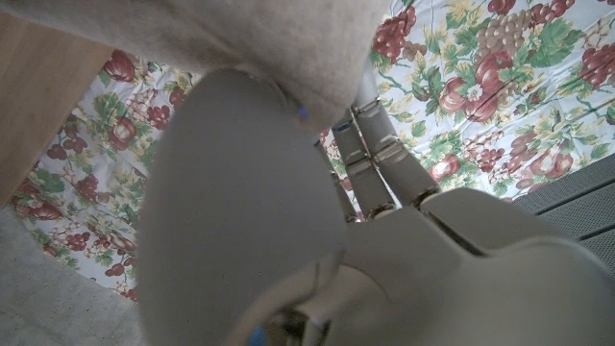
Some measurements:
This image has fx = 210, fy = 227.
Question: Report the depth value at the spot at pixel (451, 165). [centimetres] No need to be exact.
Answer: 52 centimetres

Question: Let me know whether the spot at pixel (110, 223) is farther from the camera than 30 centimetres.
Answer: yes

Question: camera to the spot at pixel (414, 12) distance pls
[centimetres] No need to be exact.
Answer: 41 centimetres

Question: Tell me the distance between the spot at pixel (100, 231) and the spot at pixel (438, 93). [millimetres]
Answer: 1031 millimetres

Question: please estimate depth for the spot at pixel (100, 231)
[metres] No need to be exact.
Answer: 0.68 metres

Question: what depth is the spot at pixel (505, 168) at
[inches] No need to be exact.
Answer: 21 inches

